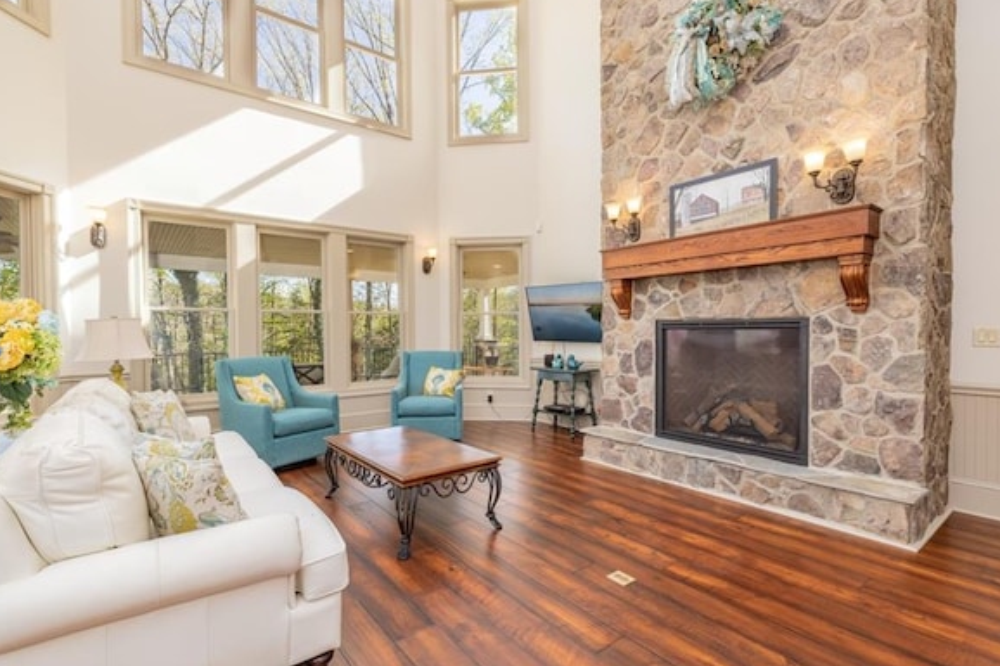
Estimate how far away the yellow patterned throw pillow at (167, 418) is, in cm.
267.6
